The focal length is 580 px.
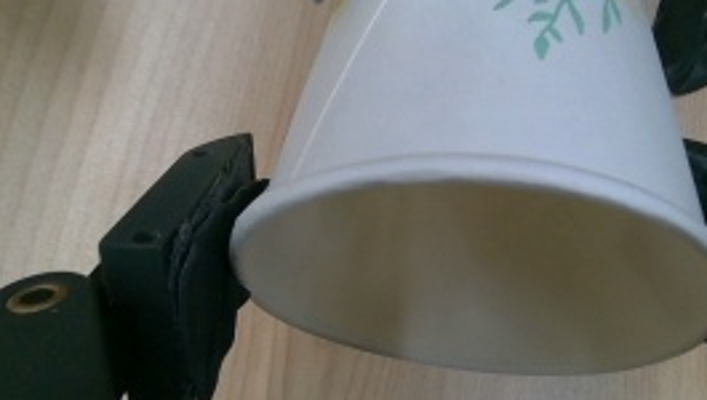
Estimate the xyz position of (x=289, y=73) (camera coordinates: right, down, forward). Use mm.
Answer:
(-19, -38, 173)

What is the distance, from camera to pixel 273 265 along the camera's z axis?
7.6 centimetres

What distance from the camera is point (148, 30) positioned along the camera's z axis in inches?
6.67

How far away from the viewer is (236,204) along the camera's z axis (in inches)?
3.27

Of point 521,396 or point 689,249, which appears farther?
point 521,396

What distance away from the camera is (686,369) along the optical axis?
0.174 m

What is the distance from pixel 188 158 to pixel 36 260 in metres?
0.094

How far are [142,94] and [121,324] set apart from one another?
113 mm

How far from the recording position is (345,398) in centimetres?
16.1

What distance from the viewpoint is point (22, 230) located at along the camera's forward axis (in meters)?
0.158

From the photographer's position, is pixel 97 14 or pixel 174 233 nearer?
pixel 174 233

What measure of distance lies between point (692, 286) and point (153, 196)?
67mm

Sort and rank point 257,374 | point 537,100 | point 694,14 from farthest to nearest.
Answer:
point 257,374, point 694,14, point 537,100

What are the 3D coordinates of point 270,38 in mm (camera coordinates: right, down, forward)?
(-25, -49, 174)

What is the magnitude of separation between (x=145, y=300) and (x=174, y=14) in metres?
0.127

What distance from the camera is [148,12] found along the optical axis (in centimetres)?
17.0

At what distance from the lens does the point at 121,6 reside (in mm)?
169

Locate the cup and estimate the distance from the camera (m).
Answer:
(468, 113), 0.056 m
